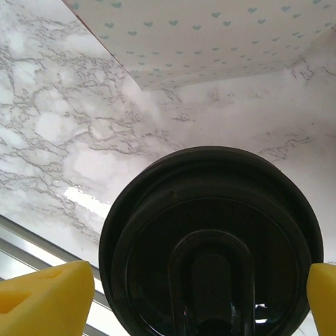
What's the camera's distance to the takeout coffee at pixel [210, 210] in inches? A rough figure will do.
I'd estimate 4 inches.
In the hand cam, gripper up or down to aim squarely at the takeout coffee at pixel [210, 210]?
Direction: up.
